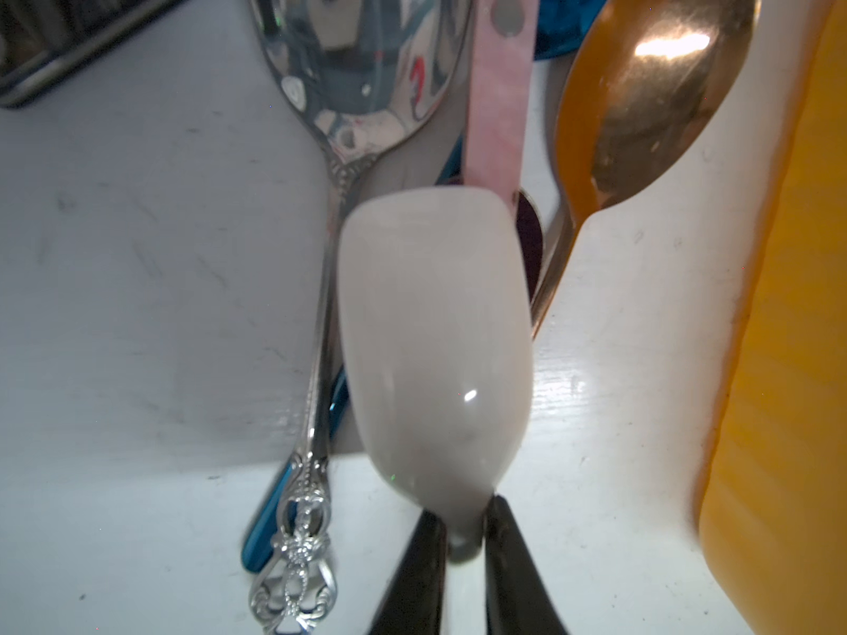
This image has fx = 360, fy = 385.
If the silver ornate spoon @ <363, 65> tows the copper spoon @ <638, 110> behind it, which way is the pair heading in the image, right or left?
Left
Which has fewer pixel columns between it and the image's right edge: the silver ornate spoon @ <363, 65> or the copper spoon @ <638, 110>?
The copper spoon
